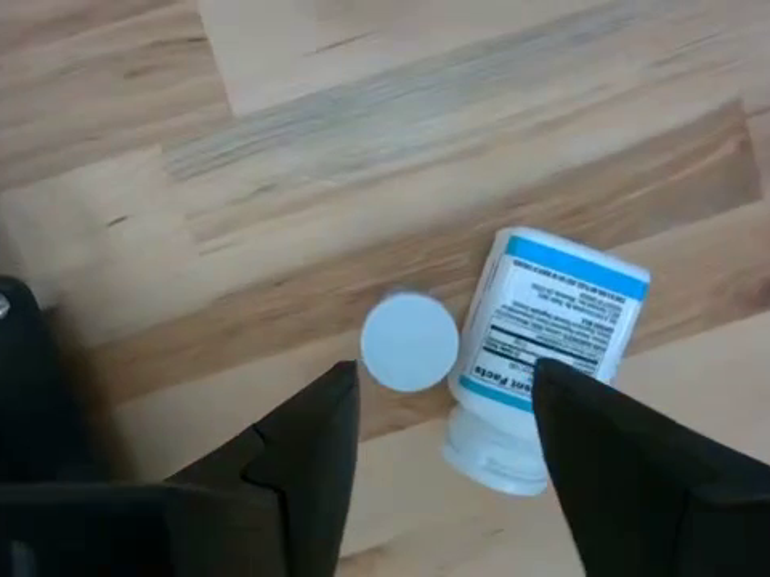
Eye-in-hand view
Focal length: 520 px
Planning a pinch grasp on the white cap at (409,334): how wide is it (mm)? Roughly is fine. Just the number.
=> 26
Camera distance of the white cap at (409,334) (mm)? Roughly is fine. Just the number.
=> 139
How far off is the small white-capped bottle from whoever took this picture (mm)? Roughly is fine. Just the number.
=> 163
